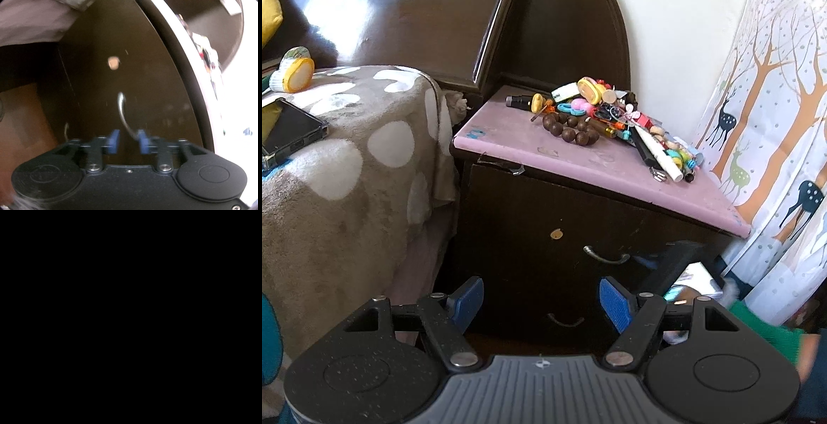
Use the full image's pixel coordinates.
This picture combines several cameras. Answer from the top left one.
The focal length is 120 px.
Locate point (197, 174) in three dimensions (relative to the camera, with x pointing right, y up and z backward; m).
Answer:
(0.035, -0.035, -0.047)

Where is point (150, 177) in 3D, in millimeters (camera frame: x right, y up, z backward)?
(10, -35, -50)

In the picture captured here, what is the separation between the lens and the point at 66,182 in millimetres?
42

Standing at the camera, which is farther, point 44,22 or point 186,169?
point 44,22

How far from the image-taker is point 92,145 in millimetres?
85

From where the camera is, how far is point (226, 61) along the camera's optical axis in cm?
31.3

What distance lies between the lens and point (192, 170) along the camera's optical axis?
5.1cm

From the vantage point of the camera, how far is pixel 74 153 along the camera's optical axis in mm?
70

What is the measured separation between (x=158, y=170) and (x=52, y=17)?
29.8cm

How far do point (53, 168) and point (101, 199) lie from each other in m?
0.034

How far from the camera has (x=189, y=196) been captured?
3.5cm

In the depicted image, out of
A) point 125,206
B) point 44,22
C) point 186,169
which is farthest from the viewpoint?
point 44,22

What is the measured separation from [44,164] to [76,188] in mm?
29

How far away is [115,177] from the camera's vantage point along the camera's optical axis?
0.166 feet

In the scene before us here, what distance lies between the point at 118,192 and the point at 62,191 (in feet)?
0.081

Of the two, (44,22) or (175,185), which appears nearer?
(175,185)

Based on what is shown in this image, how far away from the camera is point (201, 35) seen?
0.328 metres
